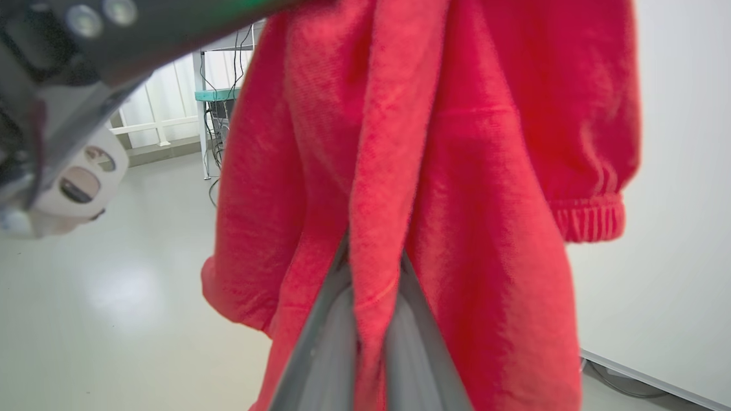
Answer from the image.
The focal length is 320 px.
1. which is nearer, the teal-topped stand at column 224, row 95 or the spot at pixel column 115, row 320
A) the teal-topped stand at column 224, row 95 B) the spot at pixel column 115, row 320
B
2. Are the camera and the spot at pixel column 98, row 294 separated by more than 80in?
A) No B) Yes
A
3. What distance separates the spot at pixel column 630, row 361 from the camera?
A) 5.4in B) 22.6in C) 11.0in D) 2.6in
B
4. Farther one, the spot at pixel column 121, row 371 or the spot at pixel column 124, row 287?
A) the spot at pixel column 121, row 371 B) the spot at pixel column 124, row 287
B
5. Need the closer of the spot at pixel column 160, row 300 and the spot at pixel column 682, row 164 to the camera.
A) the spot at pixel column 160, row 300 B) the spot at pixel column 682, row 164
B
